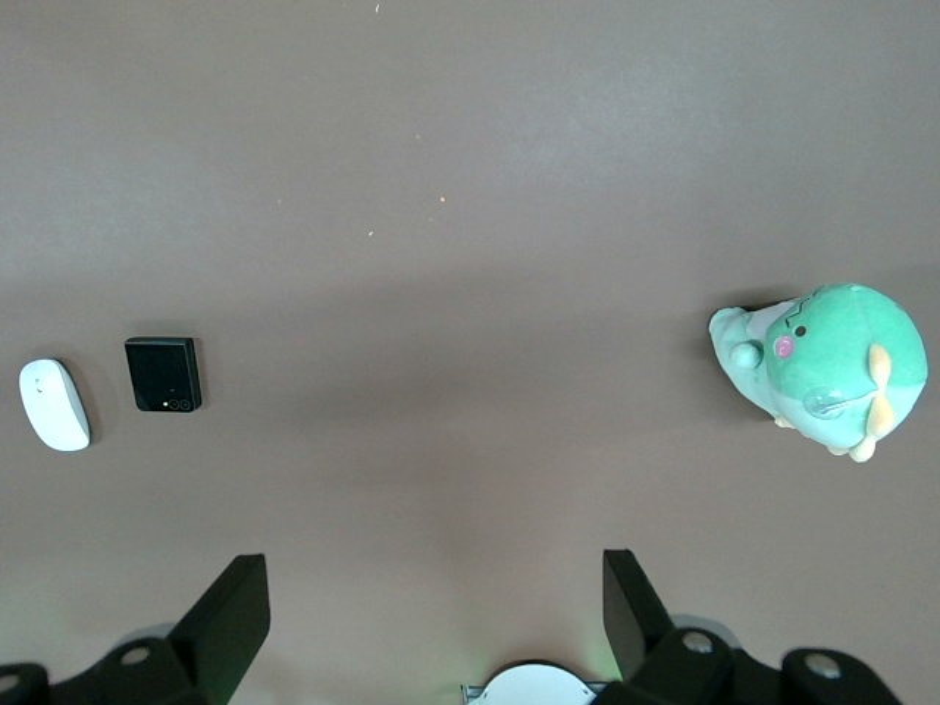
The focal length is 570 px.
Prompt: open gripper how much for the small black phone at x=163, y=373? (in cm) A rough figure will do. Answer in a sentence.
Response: The physical width of the small black phone at x=163, y=373 comes out to 8 cm.

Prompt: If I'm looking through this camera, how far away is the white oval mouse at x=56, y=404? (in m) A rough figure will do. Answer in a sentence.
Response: The white oval mouse at x=56, y=404 has a depth from the camera of 0.65 m.

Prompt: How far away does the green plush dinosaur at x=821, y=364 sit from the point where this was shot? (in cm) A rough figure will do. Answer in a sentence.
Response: Along the camera's viewing axis, the green plush dinosaur at x=821, y=364 is 40 cm out.

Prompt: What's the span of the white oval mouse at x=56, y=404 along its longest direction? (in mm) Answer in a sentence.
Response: The real-world length of the white oval mouse at x=56, y=404 comes to approximately 112 mm.

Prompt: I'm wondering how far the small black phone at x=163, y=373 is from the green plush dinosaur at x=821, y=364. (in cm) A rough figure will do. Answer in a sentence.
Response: Measured in 3D, the distance from the green plush dinosaur at x=821, y=364 to the small black phone at x=163, y=373 is 63 cm.

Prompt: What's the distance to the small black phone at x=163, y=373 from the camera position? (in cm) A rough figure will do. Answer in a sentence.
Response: The small black phone at x=163, y=373 lies at roughly 63 cm from the camera.

